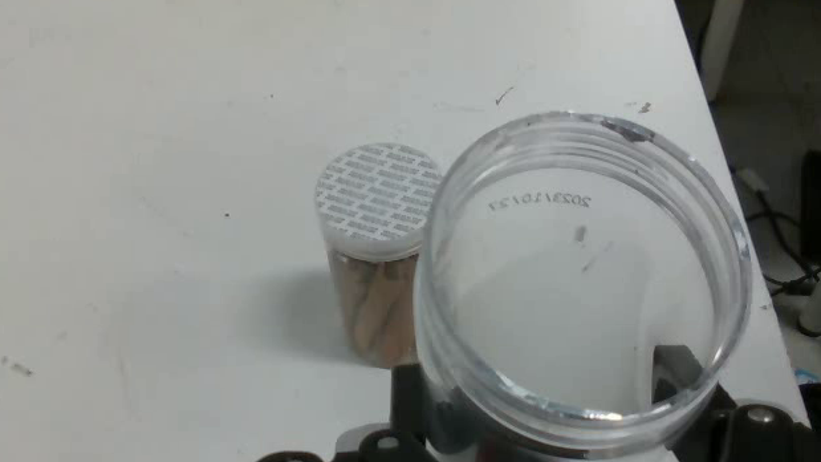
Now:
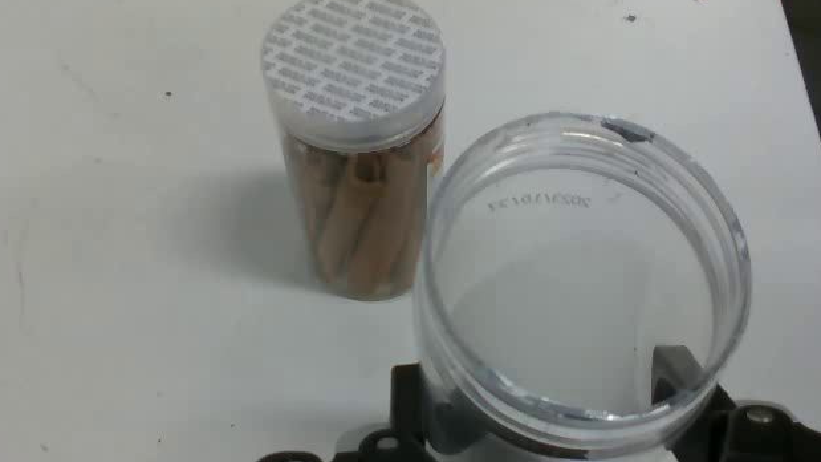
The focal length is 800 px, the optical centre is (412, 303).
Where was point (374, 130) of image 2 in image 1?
[398, 245]
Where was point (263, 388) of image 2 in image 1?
[317, 442]
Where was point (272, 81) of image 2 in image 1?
[324, 215]
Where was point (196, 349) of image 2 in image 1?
[264, 414]
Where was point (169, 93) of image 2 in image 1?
[228, 215]
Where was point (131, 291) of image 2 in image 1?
[211, 372]
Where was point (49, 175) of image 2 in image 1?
[140, 285]
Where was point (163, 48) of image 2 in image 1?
[222, 179]
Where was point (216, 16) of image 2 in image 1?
[262, 151]
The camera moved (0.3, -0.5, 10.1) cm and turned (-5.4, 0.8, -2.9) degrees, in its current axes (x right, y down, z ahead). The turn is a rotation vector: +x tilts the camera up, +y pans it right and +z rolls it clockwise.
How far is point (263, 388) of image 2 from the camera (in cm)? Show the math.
Match in image 1: (317, 442)
Lens distortion: small
Without the rotation = (317, 442) rotated by (5.4, -0.8, 2.9) degrees = (302, 360)
Shift in x = 302 - 263 = 39 px
Pixels from centre = 302 - 412 = -110 px
Depth = (focal length × move right - pixels from centre × move ahead) / shift = (800 × 0.3 - (-110) × 10.1) / 39 = (240 - (-1111)) / 39 = 1351 / 39 = 34.6 cm
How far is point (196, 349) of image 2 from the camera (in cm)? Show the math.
Match in image 1: (264, 414)
Lens distortion: small
Without the rotation = (264, 414) rotated by (5.4, -0.8, 2.9) degrees = (250, 330)
Shift in x = 250 - 196 = 54 px
Pixels from centre = 250 - 412 = -162 px
Depth = (focal length × move right - pixels from centre × move ahead) / shift = (800 × 0.3 - (-162) × 10.1) / 54 = (240 - (-1636.2)) / 54 = 1876.2 / 54 = 34.7 cm
